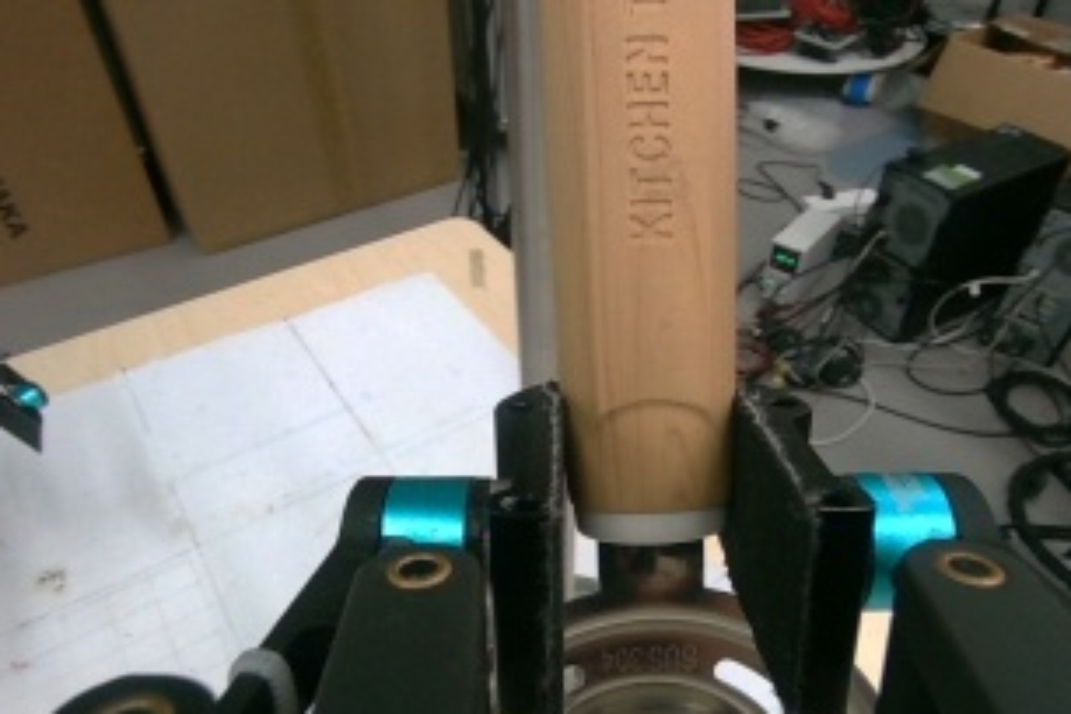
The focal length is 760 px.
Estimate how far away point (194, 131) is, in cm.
167.0
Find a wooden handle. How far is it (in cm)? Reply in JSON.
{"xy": [635, 57], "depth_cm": 9.0}
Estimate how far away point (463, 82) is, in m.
2.096
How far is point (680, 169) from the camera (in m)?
0.092
